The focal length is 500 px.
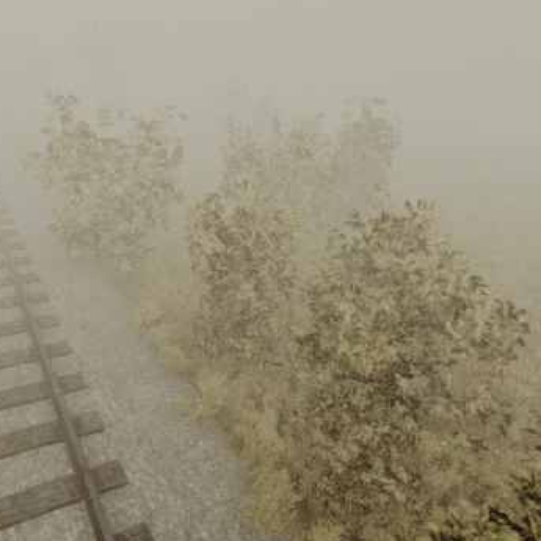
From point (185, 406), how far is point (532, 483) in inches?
190

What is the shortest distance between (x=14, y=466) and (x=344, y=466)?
4202 mm

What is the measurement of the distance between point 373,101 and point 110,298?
11284 mm

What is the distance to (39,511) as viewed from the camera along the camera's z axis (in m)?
5.84

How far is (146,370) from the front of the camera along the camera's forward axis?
347 inches

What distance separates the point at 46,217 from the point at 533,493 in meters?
14.7

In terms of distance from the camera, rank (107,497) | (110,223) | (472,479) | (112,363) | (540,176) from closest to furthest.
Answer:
(107,497), (472,479), (112,363), (110,223), (540,176)

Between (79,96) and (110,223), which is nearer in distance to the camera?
(110,223)

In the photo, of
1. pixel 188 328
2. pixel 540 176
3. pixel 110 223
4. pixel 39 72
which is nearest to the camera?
pixel 188 328

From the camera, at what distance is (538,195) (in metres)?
25.5

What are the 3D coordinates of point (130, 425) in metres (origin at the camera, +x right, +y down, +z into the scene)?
(-2.07, 2.25, 7.44)

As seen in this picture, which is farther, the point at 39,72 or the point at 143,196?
the point at 39,72

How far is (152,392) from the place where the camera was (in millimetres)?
8309

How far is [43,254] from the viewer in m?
12.5

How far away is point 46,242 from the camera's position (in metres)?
13.5

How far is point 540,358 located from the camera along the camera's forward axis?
36.1 feet

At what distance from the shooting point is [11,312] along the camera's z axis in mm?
9720

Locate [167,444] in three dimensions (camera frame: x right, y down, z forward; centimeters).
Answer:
(-151, 247, 732)

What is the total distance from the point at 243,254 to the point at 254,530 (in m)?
4.51

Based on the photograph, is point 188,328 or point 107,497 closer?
point 107,497

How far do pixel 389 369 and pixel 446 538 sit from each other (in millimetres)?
2060

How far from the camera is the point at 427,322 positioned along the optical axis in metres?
8.45
